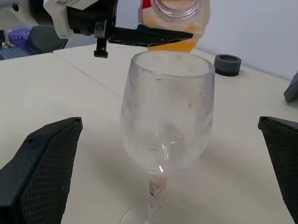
Prompt: Checking: how far is the orange drink at (180, 42) from my camera right now? (in centimetres) No need to be exact.
Response: 22

Prompt: Can you tell how far the spot at (42, 198) is from the camera? (in centimetres) No need to be exact.
Response: 7

Prompt: Give me the depth of the spot at (64, 128). (in centimetres) No need to be exact.
Response: 9

